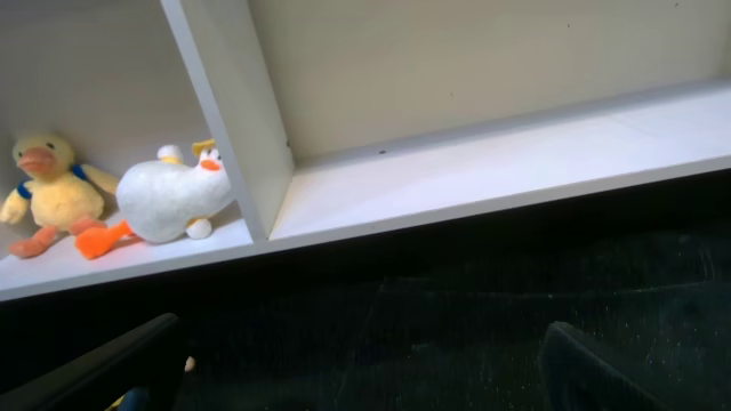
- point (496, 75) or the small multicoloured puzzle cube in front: Small multicoloured puzzle cube not found.
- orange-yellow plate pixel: Orange-yellow plate not found.
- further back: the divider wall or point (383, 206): Point (383, 206).
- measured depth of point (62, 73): 0.416 m.
